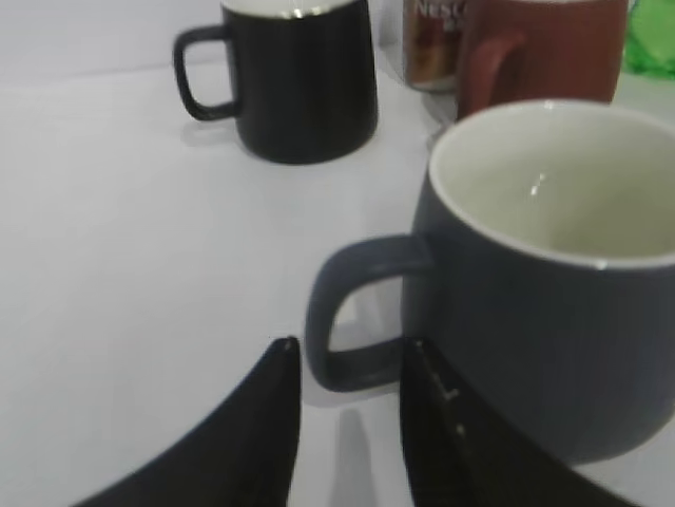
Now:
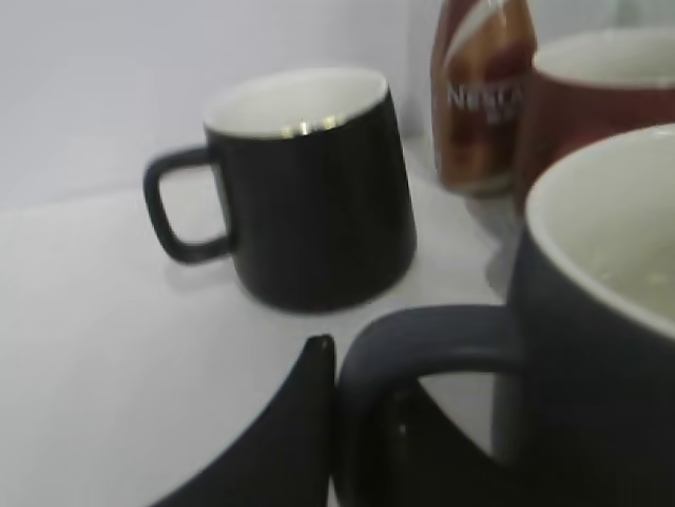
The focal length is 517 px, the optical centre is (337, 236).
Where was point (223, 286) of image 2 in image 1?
[227, 145]
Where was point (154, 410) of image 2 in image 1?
[181, 216]
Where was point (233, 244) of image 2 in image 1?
[239, 109]
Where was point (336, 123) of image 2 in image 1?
[323, 10]
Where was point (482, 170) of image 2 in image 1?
[437, 71]
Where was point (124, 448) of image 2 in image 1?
[163, 235]
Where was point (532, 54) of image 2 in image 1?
out of view
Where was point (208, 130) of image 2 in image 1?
[224, 9]
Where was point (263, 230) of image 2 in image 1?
[263, 96]
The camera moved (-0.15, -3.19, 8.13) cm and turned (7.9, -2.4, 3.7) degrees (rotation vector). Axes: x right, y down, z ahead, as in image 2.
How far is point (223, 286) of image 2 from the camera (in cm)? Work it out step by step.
Same point in image 1: (227, 145)
Lens distortion: small
With the camera's turn undone = (227, 145) rotated by (-7.9, 2.4, -3.7) degrees = (248, 224)
Disparity in y = 224 - 286 = -62 px
Pixels from centre = 224 - 236 = -12 px
Depth = (focal length * move down - pixels from centre * move ahead) / disparity = (517 * (-3.19) - (-12) * 8.13) / (-62) = (-1649.23 - (-97.56)) / (-62) = -1551.67 / (-62) = 25.0 cm
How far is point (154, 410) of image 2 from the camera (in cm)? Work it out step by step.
Same point in image 1: (181, 216)
Lens distortion: small
With the camera's turn undone = (181, 216) rotated by (-7.9, 2.4, -3.7) degrees = (205, 297)
Disparity in y = 297 - 410 = -113 px
Pixels from centre = 297 - 236 = 61 px
Depth = (focal length * move down - pixels from centre * move ahead) / disparity = (517 * (-3.19) - 61 * 8.13) / (-113) = (-1649.23 - 495.93) / (-113) = -2145.16 / (-113) = 19.0 cm
